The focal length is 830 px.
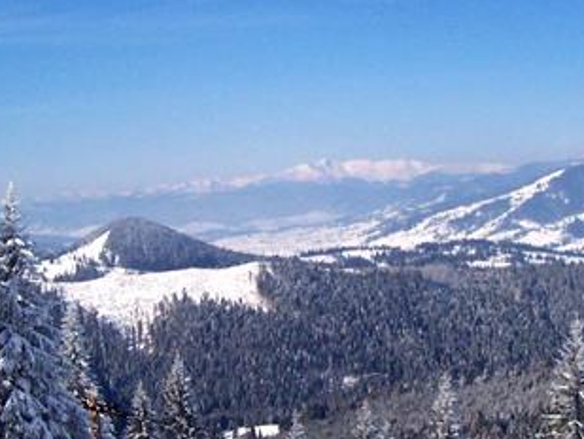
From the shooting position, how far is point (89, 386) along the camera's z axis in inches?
1882

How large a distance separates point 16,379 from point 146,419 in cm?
3265

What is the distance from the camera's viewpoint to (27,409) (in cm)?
2520

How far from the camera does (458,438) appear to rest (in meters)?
44.6

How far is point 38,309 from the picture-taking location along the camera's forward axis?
2678cm

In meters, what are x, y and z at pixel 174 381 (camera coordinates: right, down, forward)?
(-8.39, 11.56, 58.31)

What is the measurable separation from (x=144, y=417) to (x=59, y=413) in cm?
3142

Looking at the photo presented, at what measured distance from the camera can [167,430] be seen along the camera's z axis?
5638cm

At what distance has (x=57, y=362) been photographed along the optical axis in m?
27.3

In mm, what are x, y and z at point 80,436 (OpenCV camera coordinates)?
(-7908, 8083, 30218)

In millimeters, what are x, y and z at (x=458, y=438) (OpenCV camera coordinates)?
(8979, 11831, 44630)

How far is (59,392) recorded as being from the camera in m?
27.4

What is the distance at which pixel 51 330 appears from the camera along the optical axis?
27.8 metres

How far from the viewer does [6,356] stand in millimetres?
25292
